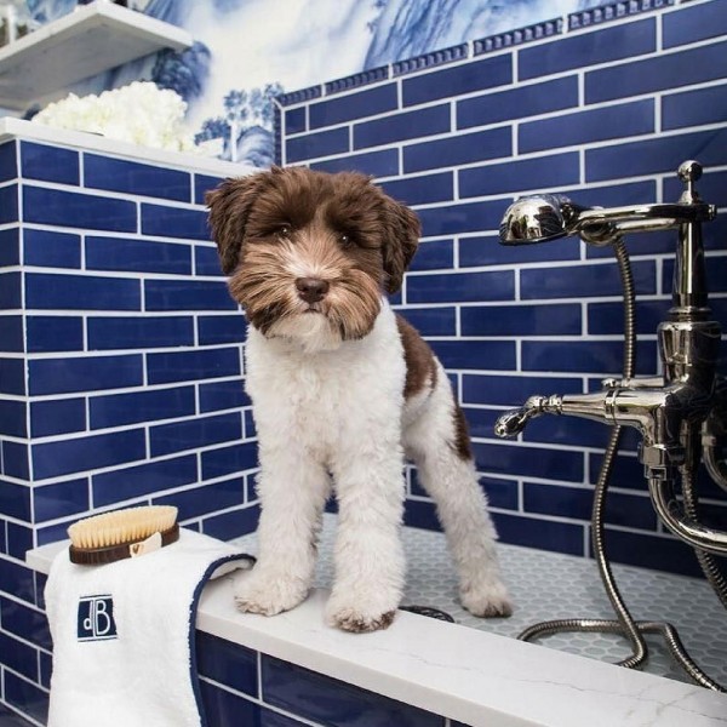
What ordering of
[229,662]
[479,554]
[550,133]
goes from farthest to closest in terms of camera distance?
1. [550,133]
2. [479,554]
3. [229,662]

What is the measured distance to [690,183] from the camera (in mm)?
950

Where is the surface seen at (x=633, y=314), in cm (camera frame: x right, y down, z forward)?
(43, -8, 111)

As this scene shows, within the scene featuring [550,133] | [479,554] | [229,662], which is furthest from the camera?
[550,133]

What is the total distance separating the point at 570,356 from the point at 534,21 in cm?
67

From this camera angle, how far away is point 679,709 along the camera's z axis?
0.69m

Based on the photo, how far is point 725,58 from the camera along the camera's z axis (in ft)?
3.92

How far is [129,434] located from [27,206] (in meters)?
0.46

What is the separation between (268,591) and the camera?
97 centimetres

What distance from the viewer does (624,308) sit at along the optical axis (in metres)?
1.19

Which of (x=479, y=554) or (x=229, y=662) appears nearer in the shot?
(x=229, y=662)

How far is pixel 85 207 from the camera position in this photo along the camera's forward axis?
1277 mm

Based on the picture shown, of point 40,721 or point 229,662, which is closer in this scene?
point 229,662

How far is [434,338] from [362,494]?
659 millimetres

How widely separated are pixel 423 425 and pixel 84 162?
782 millimetres

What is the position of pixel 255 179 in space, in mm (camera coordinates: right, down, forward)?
(-147, -249, 941)

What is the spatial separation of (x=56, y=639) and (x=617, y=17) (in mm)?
1429

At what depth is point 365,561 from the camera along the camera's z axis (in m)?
0.95

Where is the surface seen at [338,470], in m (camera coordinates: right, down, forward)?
(-0.04, 0.15, 0.99)

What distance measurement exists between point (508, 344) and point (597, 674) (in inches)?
31.0

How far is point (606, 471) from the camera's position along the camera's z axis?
3.64 feet

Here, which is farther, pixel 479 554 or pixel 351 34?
pixel 351 34

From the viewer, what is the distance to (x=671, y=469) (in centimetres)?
89
